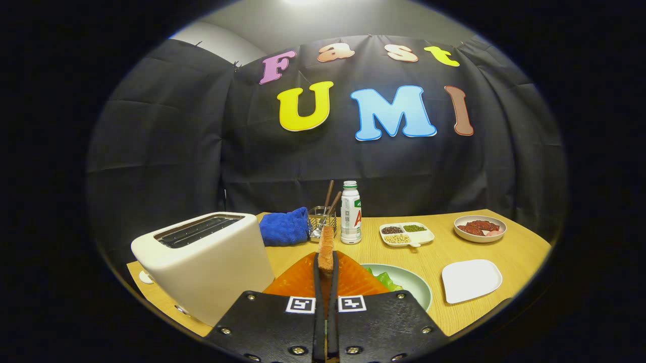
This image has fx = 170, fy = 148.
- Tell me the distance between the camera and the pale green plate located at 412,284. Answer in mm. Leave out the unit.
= 220
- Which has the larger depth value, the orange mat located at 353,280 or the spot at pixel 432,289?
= spot at pixel 432,289
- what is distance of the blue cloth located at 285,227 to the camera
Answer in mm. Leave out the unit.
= 480
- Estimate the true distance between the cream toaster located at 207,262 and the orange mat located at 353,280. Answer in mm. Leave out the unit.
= 166
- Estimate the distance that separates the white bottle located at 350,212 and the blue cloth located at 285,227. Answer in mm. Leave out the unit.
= 204
